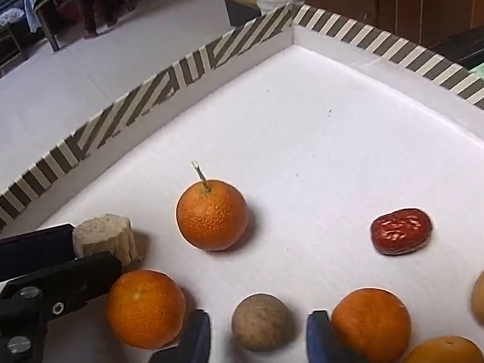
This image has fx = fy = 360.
**Can you estimate how wide the small round brown fruit at (263, 325) actually is?**
0.023 meters

**What distance is the small round brown fruit at (263, 325) from the camera at?**
0.127 meters

